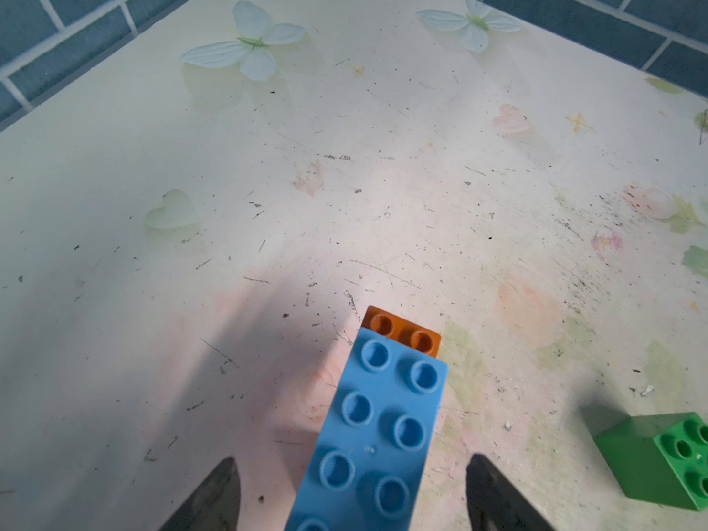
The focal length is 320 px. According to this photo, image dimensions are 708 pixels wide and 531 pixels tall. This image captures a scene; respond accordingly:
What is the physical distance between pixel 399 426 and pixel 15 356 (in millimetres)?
222

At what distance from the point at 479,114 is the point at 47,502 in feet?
1.235

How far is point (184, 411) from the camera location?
0.568 ft

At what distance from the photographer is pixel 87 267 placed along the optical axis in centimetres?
20.3

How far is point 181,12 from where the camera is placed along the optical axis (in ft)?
1.029

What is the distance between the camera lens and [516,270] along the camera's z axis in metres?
0.227

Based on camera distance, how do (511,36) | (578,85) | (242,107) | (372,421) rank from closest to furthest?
(372,421) < (242,107) < (578,85) < (511,36)

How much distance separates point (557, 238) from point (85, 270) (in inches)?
12.77

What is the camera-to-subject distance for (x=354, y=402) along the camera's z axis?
9.1 centimetres

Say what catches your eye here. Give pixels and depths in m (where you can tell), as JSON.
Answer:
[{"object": "brown brick", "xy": [402, 333]}, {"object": "light blue oblong lego brick", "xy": [376, 442], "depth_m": 0.086}]

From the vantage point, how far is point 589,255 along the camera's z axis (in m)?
0.239

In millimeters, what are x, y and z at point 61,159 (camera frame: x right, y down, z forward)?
(-212, -72, 235)

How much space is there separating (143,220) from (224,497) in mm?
199

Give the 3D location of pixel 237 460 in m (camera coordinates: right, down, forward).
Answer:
(-0.061, 0.096, 0.165)

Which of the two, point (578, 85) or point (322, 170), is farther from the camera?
point (578, 85)

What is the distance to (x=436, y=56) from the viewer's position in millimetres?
320

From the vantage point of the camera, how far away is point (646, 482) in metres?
0.161

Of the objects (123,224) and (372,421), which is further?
(123,224)
